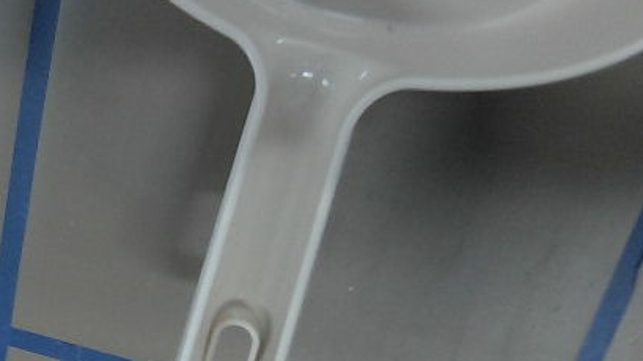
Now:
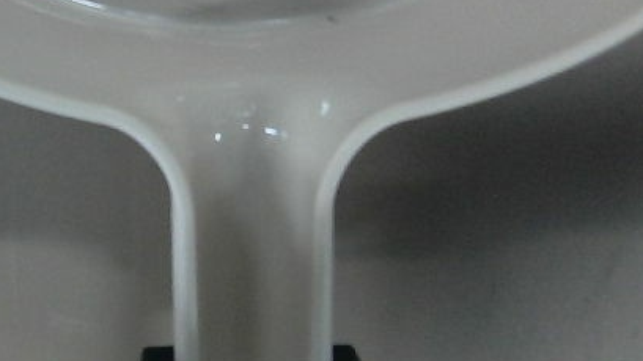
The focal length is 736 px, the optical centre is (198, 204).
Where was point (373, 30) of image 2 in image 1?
[422, 34]
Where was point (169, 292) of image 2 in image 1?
[227, 186]
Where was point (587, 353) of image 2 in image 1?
[518, 313]
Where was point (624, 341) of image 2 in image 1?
[548, 311]
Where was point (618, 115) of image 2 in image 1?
[583, 141]
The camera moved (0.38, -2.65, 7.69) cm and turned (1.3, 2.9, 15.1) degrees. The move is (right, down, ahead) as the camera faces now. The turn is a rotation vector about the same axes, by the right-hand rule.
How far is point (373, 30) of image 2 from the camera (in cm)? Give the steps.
In image 1: (422, 34)
Lens distortion: small
With the camera's turn undone = (422, 34) rotated by (-1.3, -2.9, -15.1) degrees = (333, 7)
Parallax in x = 333 - 373 = -40 px
Pixels from centre = 333 - 198 = 135 px
Depth = (focal length * move right - pixels from centre * move ahead) / parallax = (736 * 0.38 - 135 * 7.69) / (-40) = (279.68 - 1038.15) / (-40) = -758.47 / (-40) = 19.0 cm
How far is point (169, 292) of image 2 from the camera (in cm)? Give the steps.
In image 1: (227, 186)
Lens distortion: small
With the camera's turn undone = (227, 186) rotated by (-1.3, -2.9, -15.1) degrees = (187, 200)
Parallax in y = 200 - 292 = -92 px
Pixels from centre = 200 - 204 = -4 px
Depth = (focal length * move down - pixels from centre * move ahead) / parallax = (736 * (-2.65) - (-4) * 7.69) / (-92) = (-1950.4 - (-30.76)) / (-92) = -1919.64 / (-92) = 20.9 cm
